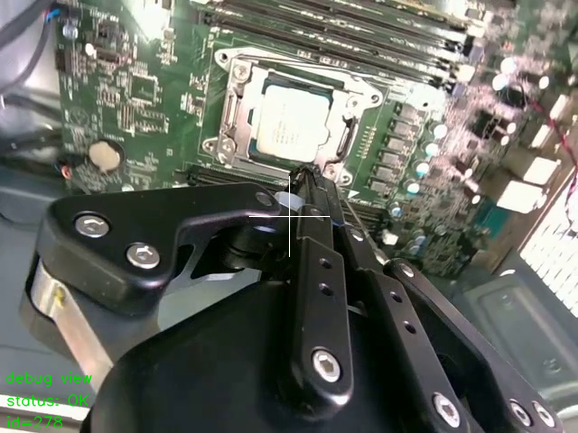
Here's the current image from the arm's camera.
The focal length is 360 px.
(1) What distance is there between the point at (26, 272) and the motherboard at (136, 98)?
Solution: Approximately 11.9cm
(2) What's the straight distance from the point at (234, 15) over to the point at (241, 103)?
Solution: Approximately 4.7cm
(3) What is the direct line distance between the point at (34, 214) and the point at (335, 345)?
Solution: Approximately 24.5cm
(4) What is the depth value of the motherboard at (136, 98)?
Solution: Approximately 22.3cm
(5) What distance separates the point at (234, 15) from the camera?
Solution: Approximately 19.6cm
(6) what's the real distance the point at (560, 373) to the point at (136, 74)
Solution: Approximately 27.8cm
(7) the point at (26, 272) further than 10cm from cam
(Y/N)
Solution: Y
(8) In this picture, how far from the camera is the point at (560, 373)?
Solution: Approximately 16.8cm
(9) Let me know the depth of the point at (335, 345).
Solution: Approximately 6.8cm
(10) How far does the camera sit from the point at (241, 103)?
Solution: Approximately 21.8cm
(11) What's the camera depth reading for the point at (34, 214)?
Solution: Approximately 23.6cm
